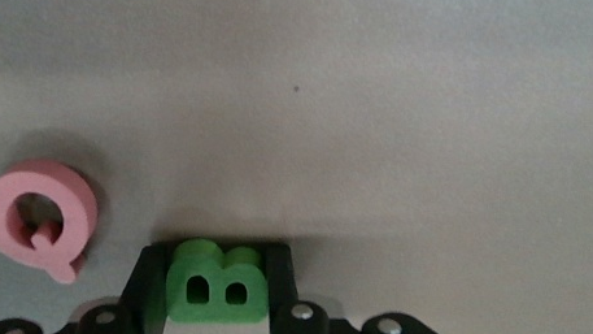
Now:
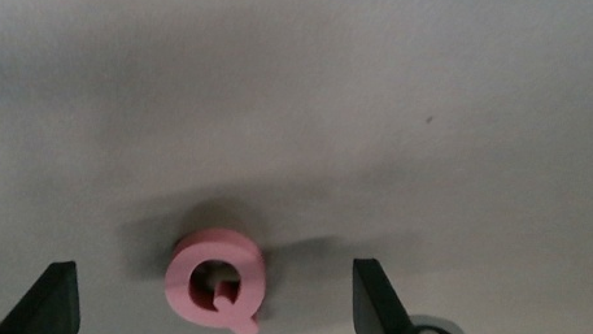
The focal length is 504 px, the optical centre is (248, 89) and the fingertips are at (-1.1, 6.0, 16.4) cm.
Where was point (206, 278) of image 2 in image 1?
[31, 213]
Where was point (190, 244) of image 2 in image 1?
[14, 171]
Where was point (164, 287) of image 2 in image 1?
out of view
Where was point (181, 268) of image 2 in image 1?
[0, 194]
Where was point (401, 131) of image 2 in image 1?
[263, 95]
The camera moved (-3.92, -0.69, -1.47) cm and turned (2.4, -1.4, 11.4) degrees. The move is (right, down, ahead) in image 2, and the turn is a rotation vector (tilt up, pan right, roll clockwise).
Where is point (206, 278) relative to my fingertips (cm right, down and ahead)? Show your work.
In image 1: (31, 213)
Lens distortion: small
With the camera's turn undone = (31, 213) rotated by (-2.4, 1.4, -11.4) degrees = (74, 274)
Disparity in x = 74 - 206 = -132 px
Pixels from centre = 74 - 248 = -174 px
Depth = (focal length * move right - pixels from centre * move ahead) / disparity = (504 * (-3.92) - (-174) * (-1.47)) / (-132) = (-1975.68 - 255.78) / (-132) = -2231.46 / (-132) = 16.9 cm
Right of the camera = (x - centre x) * depth / focal length = (206 - 248) * 16.9 / 504 = -1.4 cm
Down from the camera = (y - centre y) * depth / focal length = (278 - 89) * 16.9 / 504 = 6.3 cm
Offset = (right, down, depth) - fingertips = (-1.4, 6.3, 16.9) - (-1.1, 6.0, 16.4) = (-0.3, 0.3, 0.5) cm
Is that point where the fingertips would close? maybe
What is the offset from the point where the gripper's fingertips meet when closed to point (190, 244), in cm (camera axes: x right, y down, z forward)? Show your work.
In image 1: (14, 171)
Lens distortion: small
With the camera's turn undone = (14, 171) rotated by (-2.4, 1.4, -11.4) degrees = (49, 235)
Disparity in x = 49 - 190 = -141 px
Pixels from centre = 49 - 248 = -199 px
Depth = (focal length * move right - pixels from centre * move ahead) / disparity = (504 * (-3.92) - (-199) * (-1.47)) / (-141) = (-1975.68 - 292.53) / (-141) = -2268.21 / (-141) = 16.1 cm
Right of the camera = (x - centre x) * depth / focal length = (190 - 248) * 16.1 / 504 = -1.9 cm
Down from the camera = (y - centre y) * depth / focal length = (244 - 89) * 16.1 / 504 = 5.0 cm
Offset = (right, down, depth) - fingertips = (-1.9, 5.0, 16.1) - (-1.1, 6.0, 16.4) = (-0.8, -1.0, -0.3) cm
Is that point where the fingertips would close? maybe
